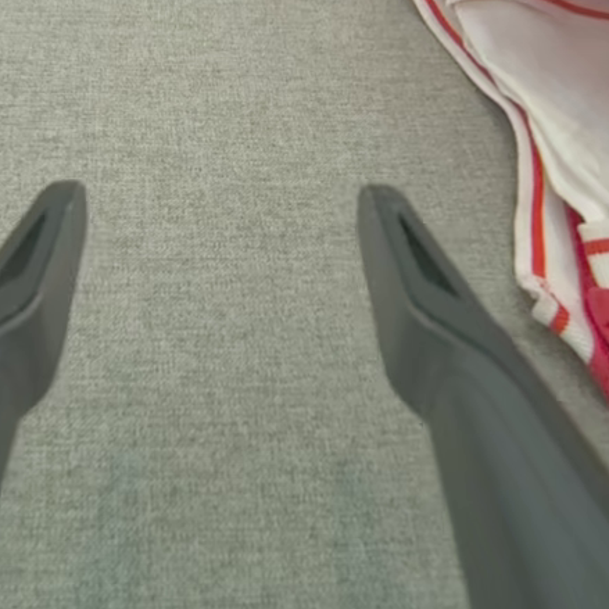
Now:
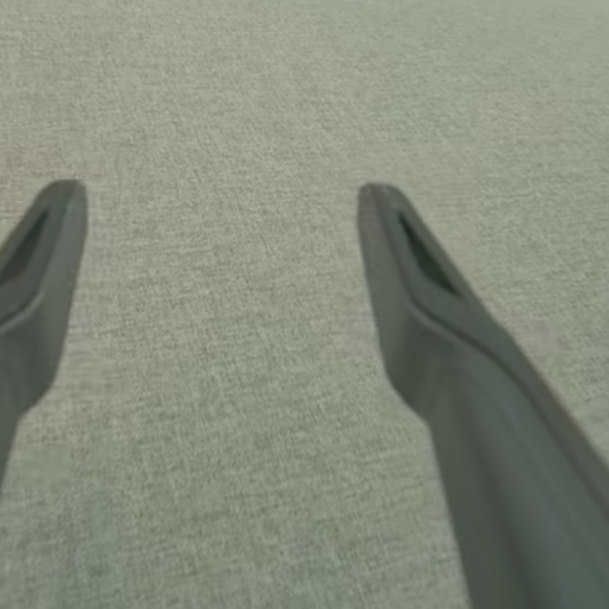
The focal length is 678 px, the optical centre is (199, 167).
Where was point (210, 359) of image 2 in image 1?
[463, 138]
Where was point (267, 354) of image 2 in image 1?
[513, 139]
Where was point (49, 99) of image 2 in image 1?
out of view
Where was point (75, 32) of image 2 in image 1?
out of view
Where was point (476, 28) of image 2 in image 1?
out of view
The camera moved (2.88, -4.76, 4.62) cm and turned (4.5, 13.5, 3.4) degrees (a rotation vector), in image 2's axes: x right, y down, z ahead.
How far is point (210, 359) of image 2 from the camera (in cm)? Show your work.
Same point in image 1: (463, 138)
Lens distortion: small
With the camera's turn undone = (463, 138) rotated by (-4.5, -13.5, -3.4) degrees = (291, 182)
Disparity in y = 182 - 359 = -177 px
Pixels from centre = 182 - 167 = 15 px
Depth = (focal length * move down - pixels from centre * move ahead) / disparity = (678 * (-4.76) - 15 * 4.62) / (-177) = (-3227.28 - 69.3) / (-177) = -3296.58 / (-177) = 18.6 cm
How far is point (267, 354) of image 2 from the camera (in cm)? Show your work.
Same point in image 1: (513, 139)
Lens distortion: small
With the camera's turn undone = (513, 139) rotated by (-4.5, -13.5, -3.4) degrees = (334, 180)
Disparity in y = 180 - 354 = -174 px
Pixels from centre = 180 - 167 = 13 px
Depth = (focal length * move down - pixels from centre * move ahead) / disparity = (678 * (-4.76) - 13 * 4.62) / (-174) = (-3227.28 - 60.06) / (-174) = -3287.34 / (-174) = 18.9 cm
